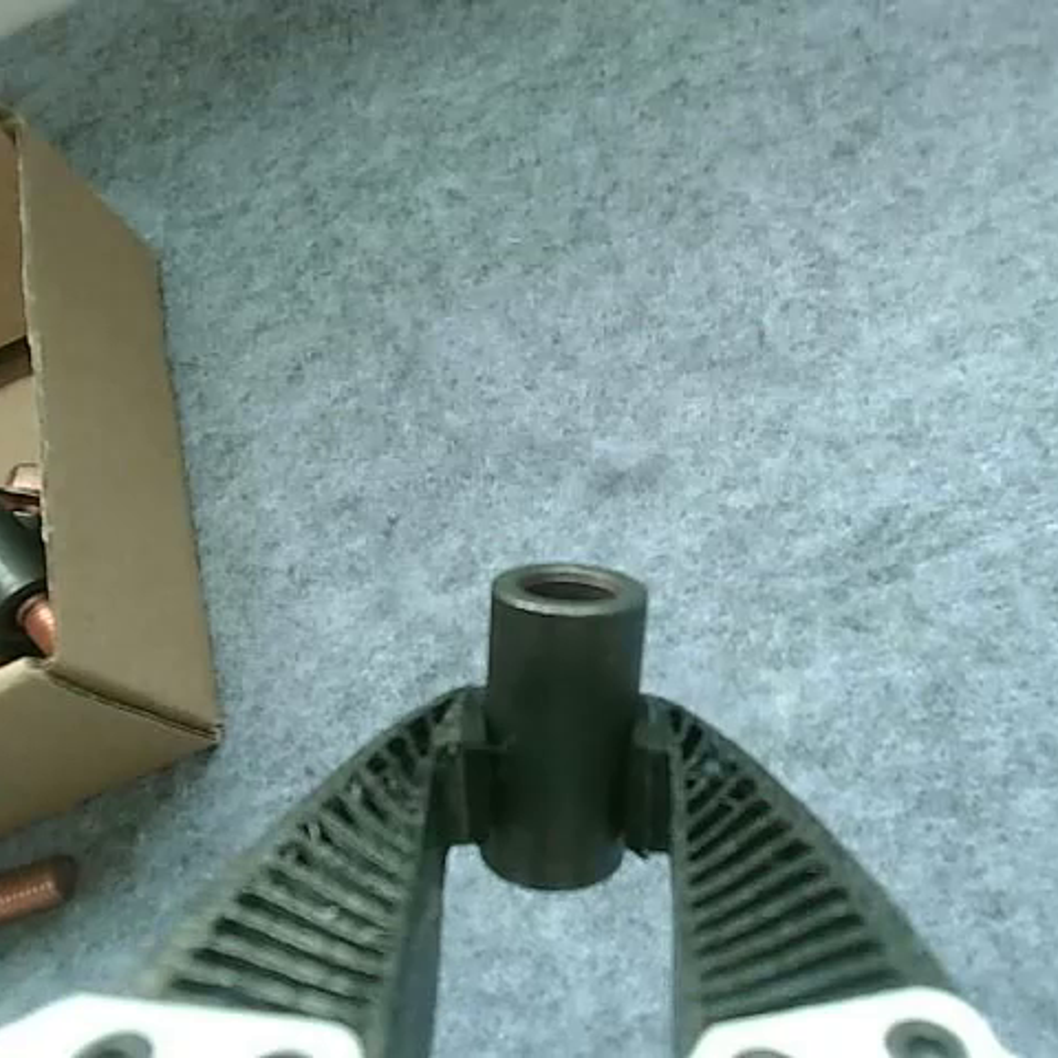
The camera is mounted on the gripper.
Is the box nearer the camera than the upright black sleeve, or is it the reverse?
The upright black sleeve is the nearer one.
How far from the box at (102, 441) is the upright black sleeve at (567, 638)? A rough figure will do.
Straight line: 6 inches.
